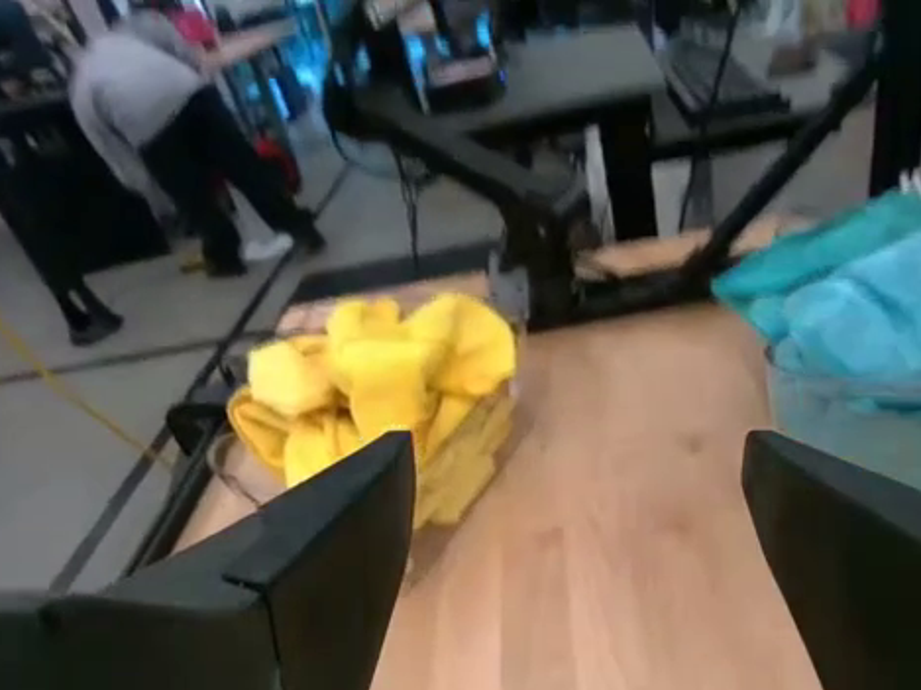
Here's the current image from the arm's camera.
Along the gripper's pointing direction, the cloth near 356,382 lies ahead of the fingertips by 32.2 cm.
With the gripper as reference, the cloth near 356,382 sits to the left.
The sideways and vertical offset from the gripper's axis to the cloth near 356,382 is 13.1 cm to the left and 11.3 cm down.
